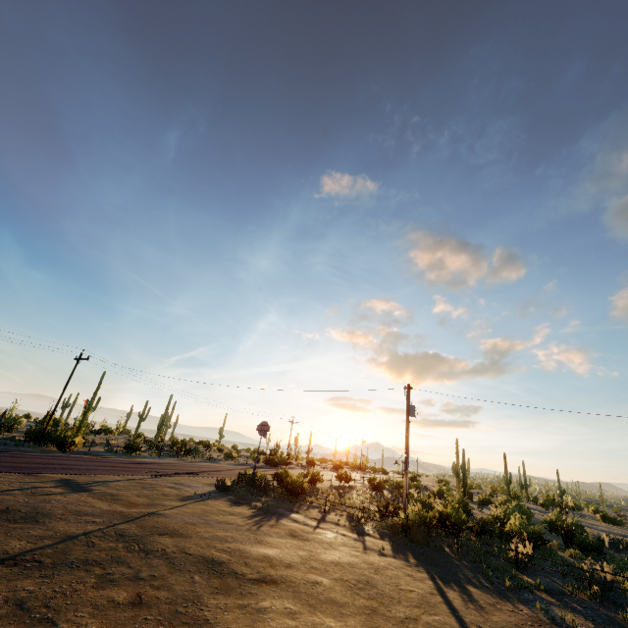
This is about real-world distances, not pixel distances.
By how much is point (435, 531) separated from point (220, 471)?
1976cm

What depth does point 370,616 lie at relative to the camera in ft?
24.7

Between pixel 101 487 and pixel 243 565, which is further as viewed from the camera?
pixel 101 487

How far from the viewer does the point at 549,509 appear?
56.5 metres

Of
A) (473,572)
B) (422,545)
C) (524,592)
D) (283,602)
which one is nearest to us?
(283,602)

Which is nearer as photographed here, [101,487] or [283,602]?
[283,602]

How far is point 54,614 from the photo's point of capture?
5.63 meters

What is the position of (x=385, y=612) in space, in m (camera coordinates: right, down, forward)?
(1.77, 7.45, 7.83)

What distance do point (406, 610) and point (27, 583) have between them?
8.72 meters

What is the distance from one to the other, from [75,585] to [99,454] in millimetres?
26635

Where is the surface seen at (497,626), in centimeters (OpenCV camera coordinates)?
(477, 811, 815)

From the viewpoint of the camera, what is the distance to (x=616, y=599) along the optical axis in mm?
12352

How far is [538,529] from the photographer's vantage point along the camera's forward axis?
1852 cm

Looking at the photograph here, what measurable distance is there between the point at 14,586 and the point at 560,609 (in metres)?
14.1

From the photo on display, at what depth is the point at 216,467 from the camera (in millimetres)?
33250

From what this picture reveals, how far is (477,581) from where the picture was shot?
1155 centimetres

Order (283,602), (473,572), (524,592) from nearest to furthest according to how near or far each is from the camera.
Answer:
(283,602) → (524,592) → (473,572)

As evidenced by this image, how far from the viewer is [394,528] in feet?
54.5

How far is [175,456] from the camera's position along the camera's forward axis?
38.2 meters

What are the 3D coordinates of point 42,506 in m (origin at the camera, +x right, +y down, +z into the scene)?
(-9.42, 6.70, 10.91)

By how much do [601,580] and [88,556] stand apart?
1863 cm

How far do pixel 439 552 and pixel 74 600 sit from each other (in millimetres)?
14583

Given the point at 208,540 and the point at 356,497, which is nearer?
the point at 208,540
